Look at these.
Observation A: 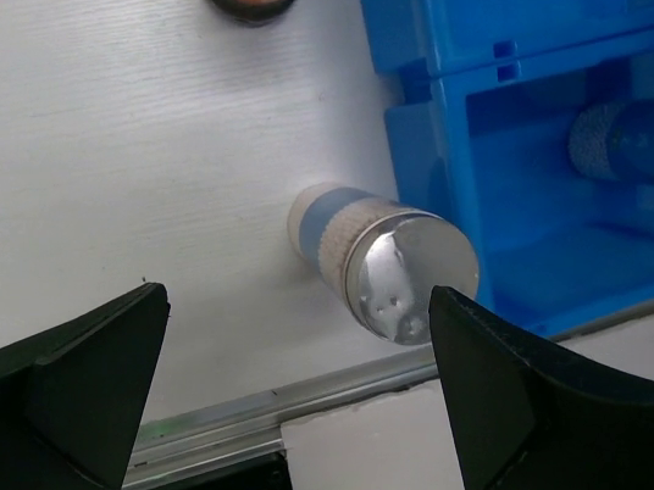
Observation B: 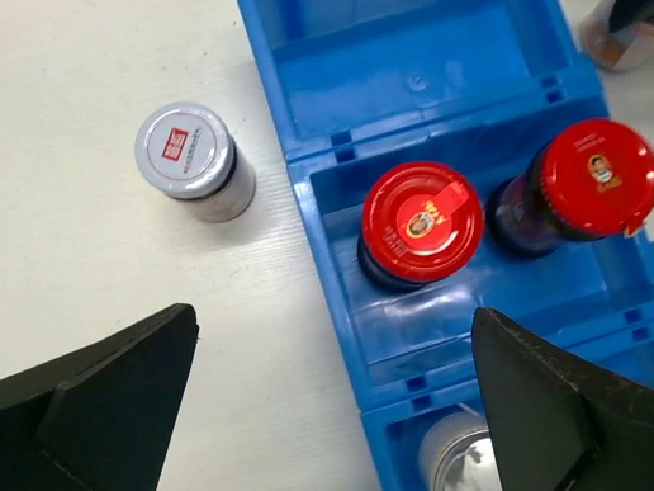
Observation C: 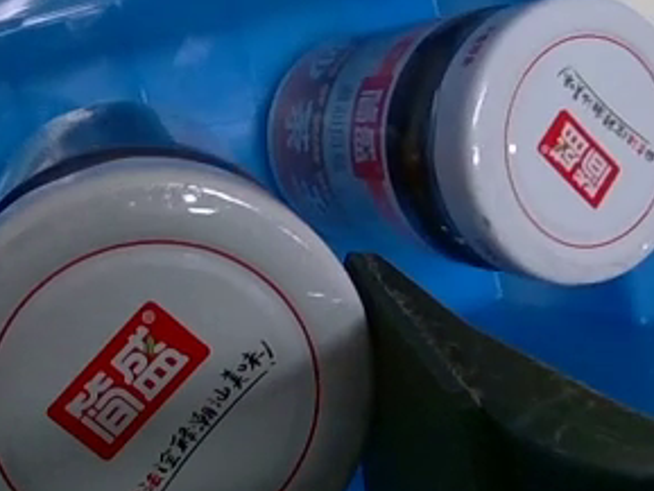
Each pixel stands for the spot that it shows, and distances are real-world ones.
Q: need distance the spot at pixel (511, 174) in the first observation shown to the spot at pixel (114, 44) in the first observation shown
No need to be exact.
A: About 29 cm
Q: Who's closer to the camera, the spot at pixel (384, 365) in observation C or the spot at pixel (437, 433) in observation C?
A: The spot at pixel (437, 433) in observation C
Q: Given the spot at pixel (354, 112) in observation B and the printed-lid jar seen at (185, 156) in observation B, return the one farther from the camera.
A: The spot at pixel (354, 112) in observation B
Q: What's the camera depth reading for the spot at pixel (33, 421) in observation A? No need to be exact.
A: About 8 cm
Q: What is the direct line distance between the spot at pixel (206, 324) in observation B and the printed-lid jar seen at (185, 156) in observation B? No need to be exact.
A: About 14 cm
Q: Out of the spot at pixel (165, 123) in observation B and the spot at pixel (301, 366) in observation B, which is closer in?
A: The spot at pixel (165, 123) in observation B
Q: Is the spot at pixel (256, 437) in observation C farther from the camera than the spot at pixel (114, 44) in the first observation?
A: No
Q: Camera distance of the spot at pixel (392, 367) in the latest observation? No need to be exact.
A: About 12 cm
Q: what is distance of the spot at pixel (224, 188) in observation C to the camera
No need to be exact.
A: About 11 cm
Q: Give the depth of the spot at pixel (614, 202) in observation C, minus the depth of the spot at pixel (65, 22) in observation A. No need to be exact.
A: -8 cm
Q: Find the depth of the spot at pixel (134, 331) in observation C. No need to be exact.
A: About 11 cm
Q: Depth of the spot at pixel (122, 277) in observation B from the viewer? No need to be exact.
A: About 41 cm
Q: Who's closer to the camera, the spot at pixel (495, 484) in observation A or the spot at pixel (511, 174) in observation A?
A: The spot at pixel (495, 484) in observation A
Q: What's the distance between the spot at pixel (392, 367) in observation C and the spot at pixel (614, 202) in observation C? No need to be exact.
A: About 10 cm
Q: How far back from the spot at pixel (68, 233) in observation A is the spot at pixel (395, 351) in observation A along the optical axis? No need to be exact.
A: About 8 cm
